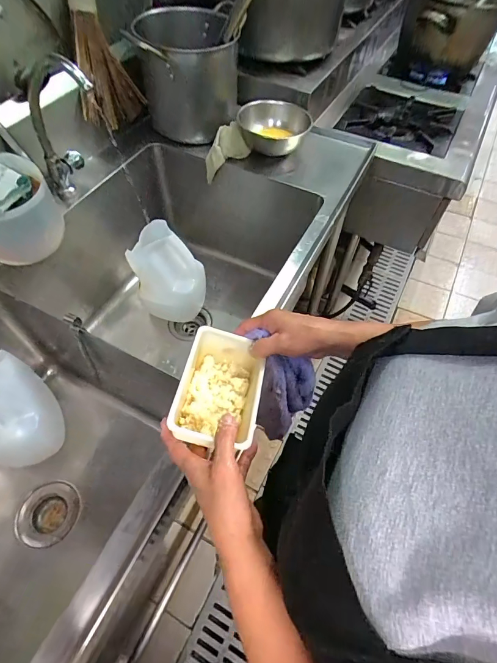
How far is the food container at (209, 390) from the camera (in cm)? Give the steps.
Endpoints: (238, 335), (203, 448)
Real span ≈ 14.2 cm
Apparent span = √((238 − 203)² + (448 − 335)²) = 118 px
Focal length ≈ 360 px
Distance = focal length × real span ÷ apparent span = 360 × 14.2 ÷ 118 = 43.3 cm
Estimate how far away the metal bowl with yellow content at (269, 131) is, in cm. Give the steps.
Endpoints: (236, 122), (312, 122)
Real span ≈ 18.2 cm
Apparent span = 312 − 236 = 76 px
Distance = focal length × real span ÷ apparent span = 360 × 18.2 ÷ 76 = 86.2 cm
